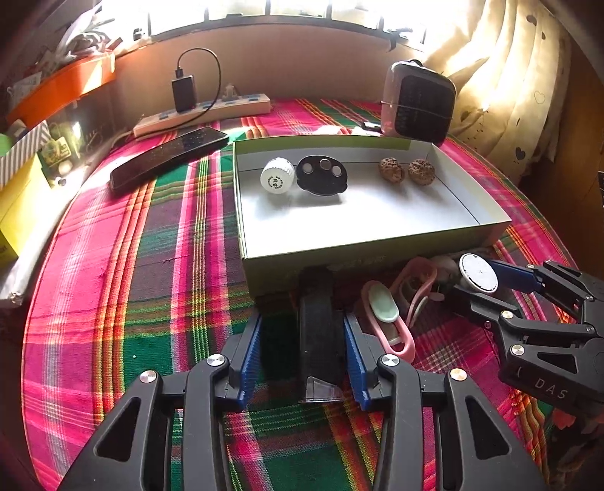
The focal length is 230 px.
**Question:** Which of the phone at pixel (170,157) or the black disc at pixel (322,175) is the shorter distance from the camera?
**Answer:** The black disc

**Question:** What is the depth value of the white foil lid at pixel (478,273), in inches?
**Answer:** ~4.6 inches

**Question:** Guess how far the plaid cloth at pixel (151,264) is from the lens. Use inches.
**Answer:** ~5.7 inches

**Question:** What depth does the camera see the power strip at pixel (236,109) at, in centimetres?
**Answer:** ~33.2 centimetres

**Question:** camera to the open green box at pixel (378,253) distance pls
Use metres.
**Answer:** ~0.128 metres

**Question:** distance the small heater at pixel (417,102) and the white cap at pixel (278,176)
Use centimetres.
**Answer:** ~25.0 centimetres

